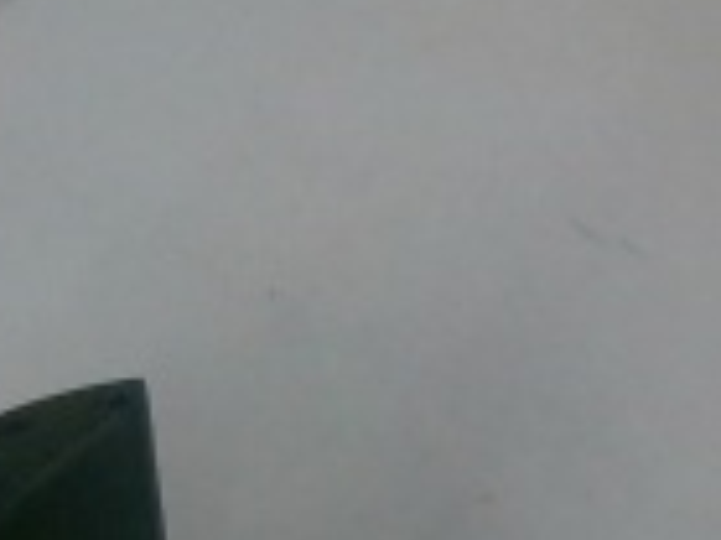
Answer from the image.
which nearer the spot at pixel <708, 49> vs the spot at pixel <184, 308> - The spot at pixel <184, 308>.
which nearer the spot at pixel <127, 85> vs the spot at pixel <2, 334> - The spot at pixel <2, 334>.
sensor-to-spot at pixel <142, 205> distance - 6 in.
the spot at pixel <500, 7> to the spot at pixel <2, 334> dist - 4 in.
